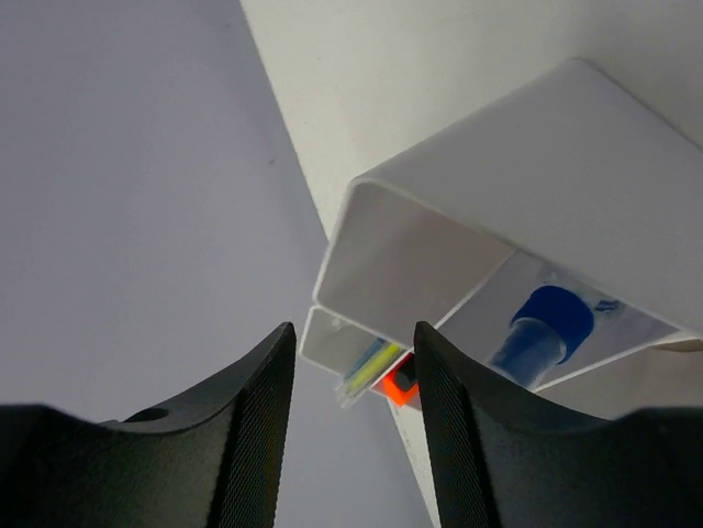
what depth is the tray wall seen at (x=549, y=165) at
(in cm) 14.3 centimeters
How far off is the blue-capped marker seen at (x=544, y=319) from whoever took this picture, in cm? 14.2 centimeters
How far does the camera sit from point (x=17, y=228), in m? 0.321 meters
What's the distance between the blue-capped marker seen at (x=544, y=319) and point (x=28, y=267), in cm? 37.2 centimeters
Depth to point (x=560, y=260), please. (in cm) 12.3 centimeters
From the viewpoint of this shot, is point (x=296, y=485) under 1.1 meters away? yes
